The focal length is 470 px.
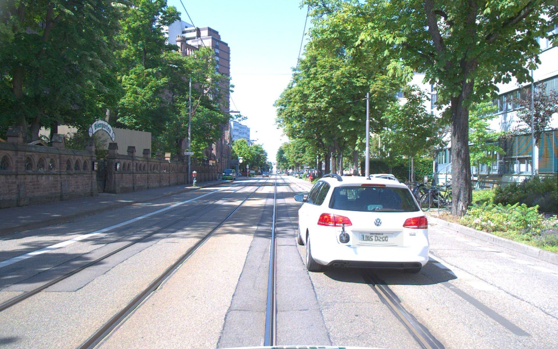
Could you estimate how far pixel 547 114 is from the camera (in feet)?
81.8

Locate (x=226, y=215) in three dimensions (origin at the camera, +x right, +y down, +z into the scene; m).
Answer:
(-1.99, 1.46, 16.37)

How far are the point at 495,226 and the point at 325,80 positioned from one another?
26952 mm

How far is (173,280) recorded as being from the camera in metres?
6.58

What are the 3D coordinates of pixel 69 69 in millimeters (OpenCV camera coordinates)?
(-11139, -5066, 24345)

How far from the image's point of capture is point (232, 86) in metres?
59.0

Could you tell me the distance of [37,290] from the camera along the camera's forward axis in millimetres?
6066

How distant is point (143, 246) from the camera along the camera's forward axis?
9731 mm

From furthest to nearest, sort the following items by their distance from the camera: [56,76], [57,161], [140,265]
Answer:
1. [56,76]
2. [57,161]
3. [140,265]

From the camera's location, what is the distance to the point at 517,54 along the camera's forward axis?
611 inches

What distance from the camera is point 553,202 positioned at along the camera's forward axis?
18255 mm

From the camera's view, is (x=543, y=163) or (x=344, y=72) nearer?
(x=543, y=163)

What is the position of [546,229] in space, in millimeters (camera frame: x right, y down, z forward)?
(5963, 1243, 10635)

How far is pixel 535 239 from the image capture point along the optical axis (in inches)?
411

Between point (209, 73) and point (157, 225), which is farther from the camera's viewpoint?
point (209, 73)

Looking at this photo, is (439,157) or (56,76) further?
(439,157)

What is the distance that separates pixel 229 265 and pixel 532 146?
73.2 ft

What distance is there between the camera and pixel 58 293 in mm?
6034

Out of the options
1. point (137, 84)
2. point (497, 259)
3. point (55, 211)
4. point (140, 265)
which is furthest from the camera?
point (137, 84)

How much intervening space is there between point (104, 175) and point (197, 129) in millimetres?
26729

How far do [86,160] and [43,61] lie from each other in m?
4.92

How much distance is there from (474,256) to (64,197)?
18.1m

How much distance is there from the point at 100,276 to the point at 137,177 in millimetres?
26435
